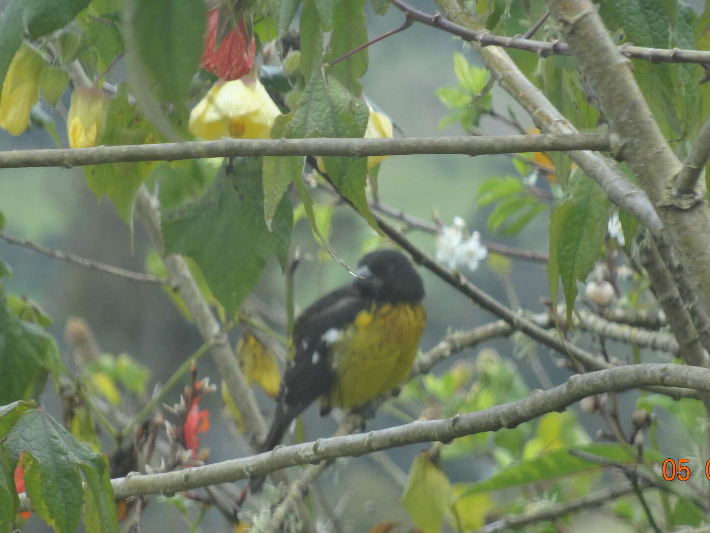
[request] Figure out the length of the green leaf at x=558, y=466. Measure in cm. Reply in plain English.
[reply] around 15 cm
